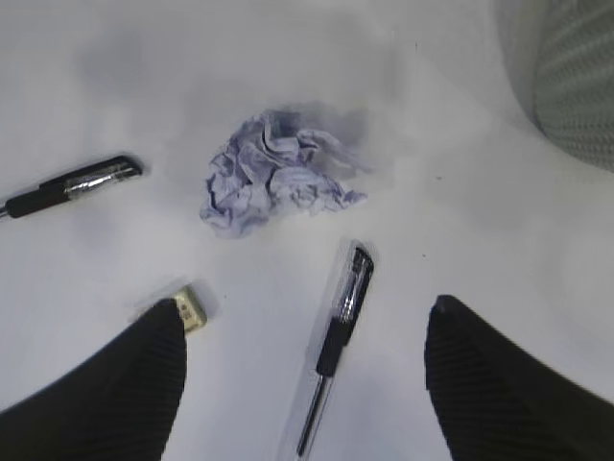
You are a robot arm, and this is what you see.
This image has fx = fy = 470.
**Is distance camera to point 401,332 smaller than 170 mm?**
no

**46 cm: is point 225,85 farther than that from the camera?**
no

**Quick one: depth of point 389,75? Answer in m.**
0.242 m

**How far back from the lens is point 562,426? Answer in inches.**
2.6 in

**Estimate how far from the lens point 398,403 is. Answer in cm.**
25.6 cm

